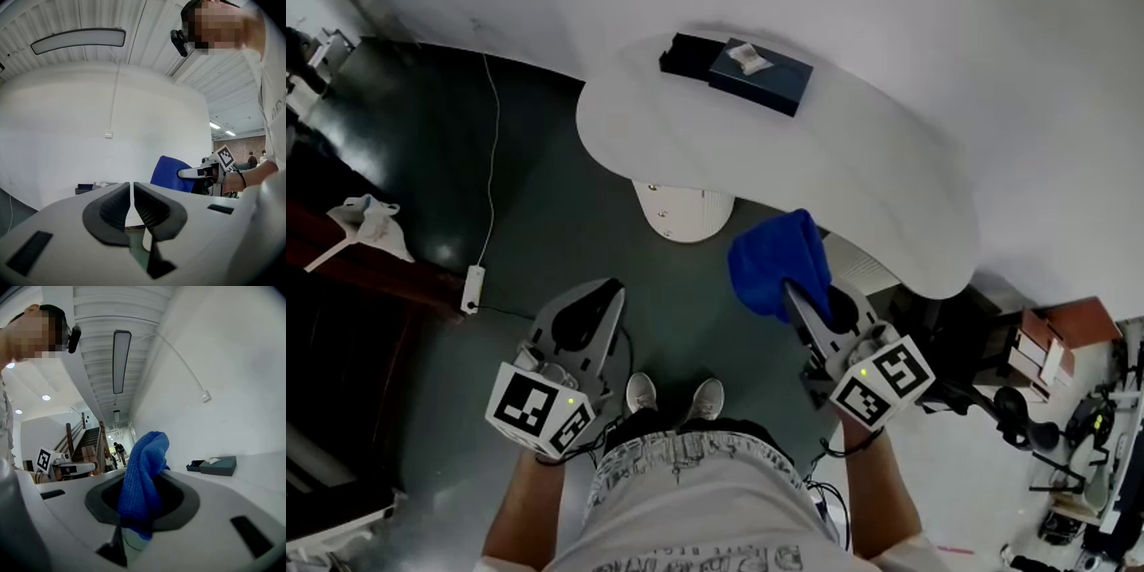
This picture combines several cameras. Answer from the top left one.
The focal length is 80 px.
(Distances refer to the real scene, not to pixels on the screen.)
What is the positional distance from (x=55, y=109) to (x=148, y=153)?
1331 millimetres

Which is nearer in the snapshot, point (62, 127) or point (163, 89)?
point (62, 127)

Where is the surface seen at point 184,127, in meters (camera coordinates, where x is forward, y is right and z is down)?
(1.288, 0.664, -0.248)

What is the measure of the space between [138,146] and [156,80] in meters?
1.10

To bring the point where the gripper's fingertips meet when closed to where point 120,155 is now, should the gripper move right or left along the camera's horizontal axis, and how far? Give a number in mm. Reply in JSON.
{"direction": "left", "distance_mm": 241}

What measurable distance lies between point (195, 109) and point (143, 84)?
1.07 meters

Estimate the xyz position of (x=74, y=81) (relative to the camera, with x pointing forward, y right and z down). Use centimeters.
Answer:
(76.9, -91.4, -86.9)

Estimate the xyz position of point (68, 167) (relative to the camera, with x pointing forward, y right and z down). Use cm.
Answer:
(71.2, -83.9, 29.3)

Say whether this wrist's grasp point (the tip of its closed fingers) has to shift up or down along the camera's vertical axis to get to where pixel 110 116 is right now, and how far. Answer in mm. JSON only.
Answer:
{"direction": "up", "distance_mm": 369}

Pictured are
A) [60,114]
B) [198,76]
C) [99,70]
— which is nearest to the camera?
[60,114]

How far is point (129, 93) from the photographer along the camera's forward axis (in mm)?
1024

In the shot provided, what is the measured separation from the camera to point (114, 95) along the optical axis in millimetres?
950

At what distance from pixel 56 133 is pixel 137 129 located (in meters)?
0.99

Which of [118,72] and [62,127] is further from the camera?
[118,72]

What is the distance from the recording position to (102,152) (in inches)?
34.02

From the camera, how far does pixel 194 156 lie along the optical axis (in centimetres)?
132.1

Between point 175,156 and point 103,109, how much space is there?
1.13 metres

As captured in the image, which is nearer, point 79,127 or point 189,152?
point 79,127

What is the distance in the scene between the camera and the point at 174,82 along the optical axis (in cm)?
129.9

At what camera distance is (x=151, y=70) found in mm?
1188

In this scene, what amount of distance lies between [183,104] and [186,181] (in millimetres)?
1465

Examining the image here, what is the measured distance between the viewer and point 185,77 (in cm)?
113.4

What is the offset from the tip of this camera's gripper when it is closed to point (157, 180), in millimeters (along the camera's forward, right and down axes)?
(135, 56, 63)

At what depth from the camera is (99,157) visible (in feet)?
2.79

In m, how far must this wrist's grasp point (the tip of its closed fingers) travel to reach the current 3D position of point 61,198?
0.73

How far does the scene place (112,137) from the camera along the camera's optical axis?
2.983 ft

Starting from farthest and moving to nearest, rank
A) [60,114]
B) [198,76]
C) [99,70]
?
1. [198,76]
2. [99,70]
3. [60,114]
